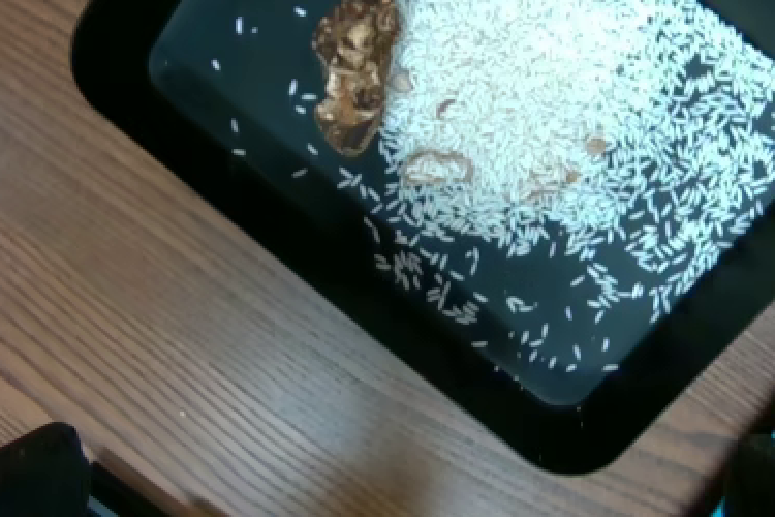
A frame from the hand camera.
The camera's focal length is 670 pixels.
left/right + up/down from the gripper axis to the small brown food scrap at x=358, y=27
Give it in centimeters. 1.9cm left, 2.7cm up
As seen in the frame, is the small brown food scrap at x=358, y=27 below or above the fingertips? above
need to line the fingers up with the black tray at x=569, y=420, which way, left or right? right
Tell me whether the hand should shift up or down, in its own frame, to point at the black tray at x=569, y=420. down
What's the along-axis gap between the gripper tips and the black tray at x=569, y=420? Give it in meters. 0.152m
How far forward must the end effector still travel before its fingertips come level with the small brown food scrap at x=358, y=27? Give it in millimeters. 190mm
